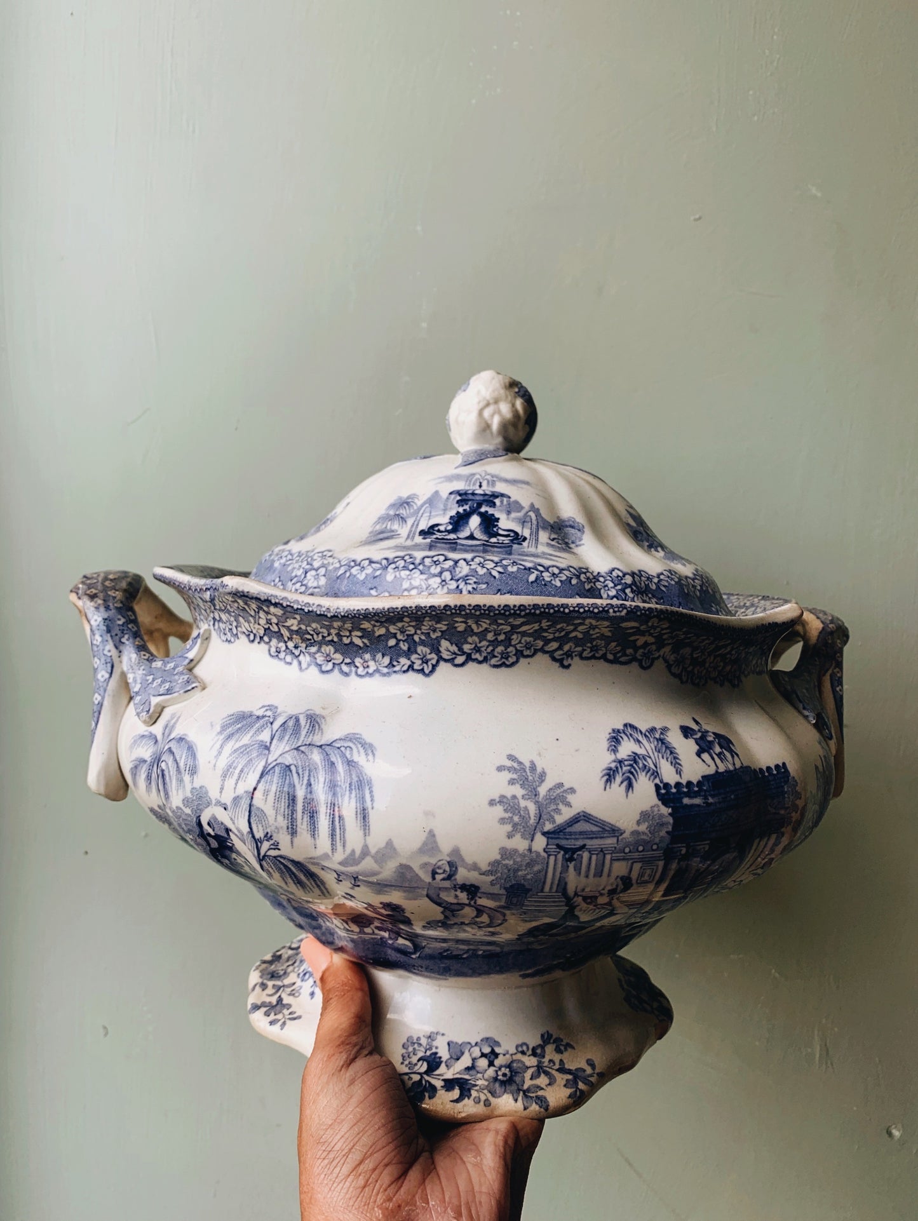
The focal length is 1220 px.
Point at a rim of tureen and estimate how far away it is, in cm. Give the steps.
Pixel: (470, 603)
Edge pixels: (153, 574), (802, 613)
Apparent span = √((802 - 153)² + (613 - 574)²) = 650 px
Physical span ≈ 26.4 cm
Depth = focal length × physical span / apparent span = 1220 × 26.4 / 650 = 49.6 cm
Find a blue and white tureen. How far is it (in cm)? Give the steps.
Pixel: (469, 751)
Edge pixels: (96, 654), (805, 836)
Apparent span = √((805 - 96)² + (836 - 654)²) = 732 px
Physical span ≈ 31.7 cm
Depth = focal length × physical span / apparent span = 1220 × 31.7 / 732 = 52.8 cm
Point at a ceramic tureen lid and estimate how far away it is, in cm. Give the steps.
Pixel: (490, 524)
Edge pixels: (274, 549), (709, 575)
Apparent span = √((709 - 274)² + (575 - 549)²) = 436 px
Physical span ≈ 20.4 cm
Depth = focal length × physical span / apparent span = 1220 × 20.4 / 436 = 57.1 cm
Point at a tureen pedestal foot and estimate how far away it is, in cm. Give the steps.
Pixel: (483, 1033)
Edge pixels: (249, 1015), (652, 1044)
Apparent span = √((652 - 249)² + (1044 - 1015)²) = 404 px
Physical span ≈ 19.4 cm
Depth = focal length × physical span / apparent span = 1220 × 19.4 / 404 = 58.6 cm
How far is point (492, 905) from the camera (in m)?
0.494
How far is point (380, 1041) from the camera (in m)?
0.585
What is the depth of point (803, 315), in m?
0.803
